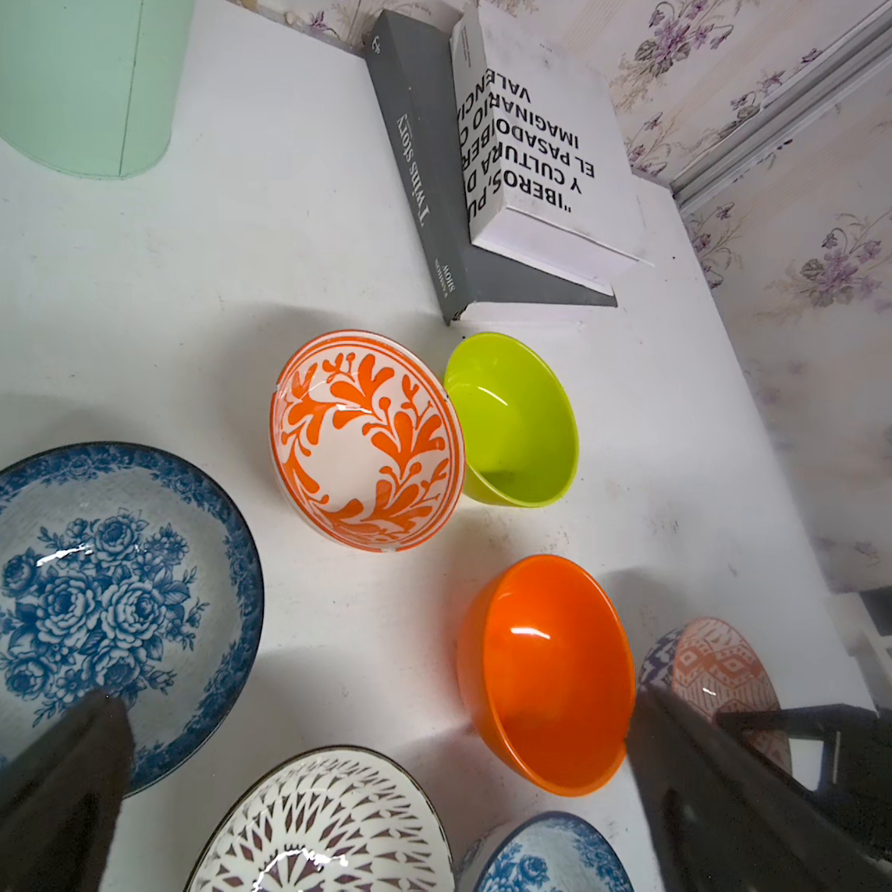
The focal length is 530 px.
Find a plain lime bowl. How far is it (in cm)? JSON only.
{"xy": [509, 399], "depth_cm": 38.6}
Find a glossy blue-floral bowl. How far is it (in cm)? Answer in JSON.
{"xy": [83, 581], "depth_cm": 23.1}
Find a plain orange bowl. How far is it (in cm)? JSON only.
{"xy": [545, 669], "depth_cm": 32.6}
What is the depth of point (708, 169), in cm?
75.4
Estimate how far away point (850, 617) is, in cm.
34.0
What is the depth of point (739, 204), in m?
0.740
